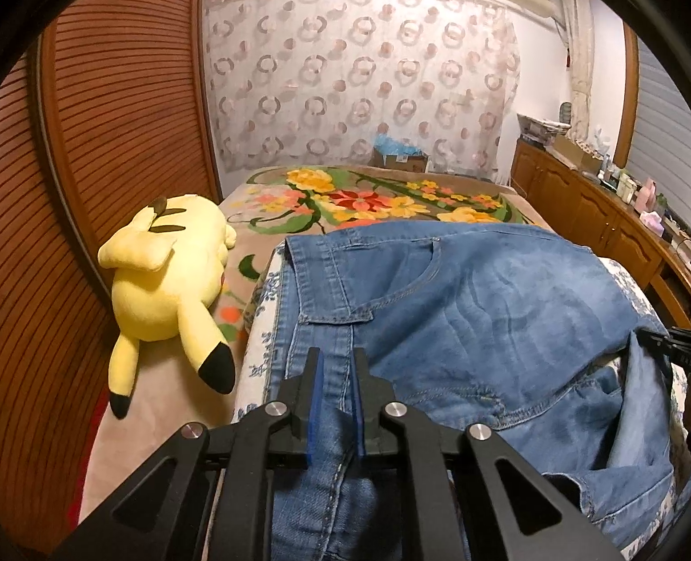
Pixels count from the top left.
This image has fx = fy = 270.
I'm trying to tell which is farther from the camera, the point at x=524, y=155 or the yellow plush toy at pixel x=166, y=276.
the point at x=524, y=155

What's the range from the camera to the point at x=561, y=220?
about 129.3 centimetres

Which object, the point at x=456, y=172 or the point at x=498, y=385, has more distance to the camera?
the point at x=456, y=172

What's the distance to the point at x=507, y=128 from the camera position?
about 157.3 centimetres

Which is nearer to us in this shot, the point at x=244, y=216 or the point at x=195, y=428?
the point at x=195, y=428

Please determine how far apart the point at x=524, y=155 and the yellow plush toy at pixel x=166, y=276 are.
about 224.3 centimetres

